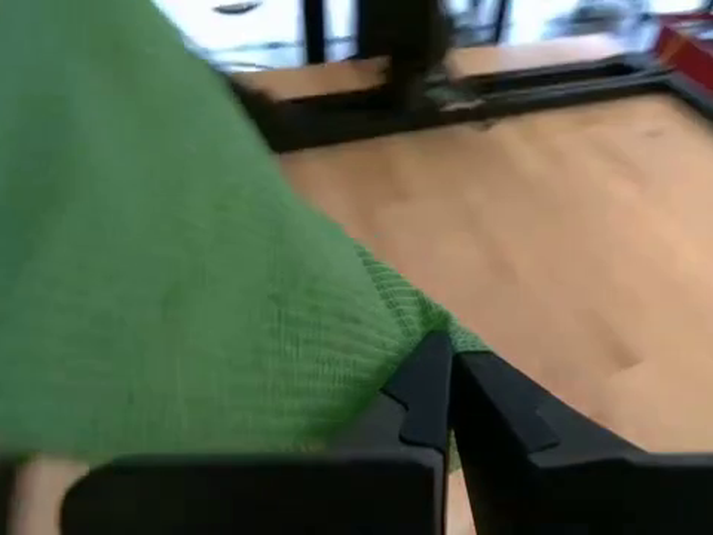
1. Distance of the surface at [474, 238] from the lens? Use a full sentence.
The range from the camera to the surface at [474, 238] is 42.5cm.
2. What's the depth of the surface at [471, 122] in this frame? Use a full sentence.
The estimated depth of the surface at [471, 122] from the camera is 55.4cm.
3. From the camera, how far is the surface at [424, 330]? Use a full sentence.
The estimated depth of the surface at [424, 330] from the camera is 11.3cm.
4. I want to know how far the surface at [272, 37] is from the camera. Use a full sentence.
The camera's distance to the surface at [272, 37] comes out to 256.6cm.
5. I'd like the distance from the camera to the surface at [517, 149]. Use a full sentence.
In camera coordinates, the surface at [517, 149] has a depth of 51.7cm.
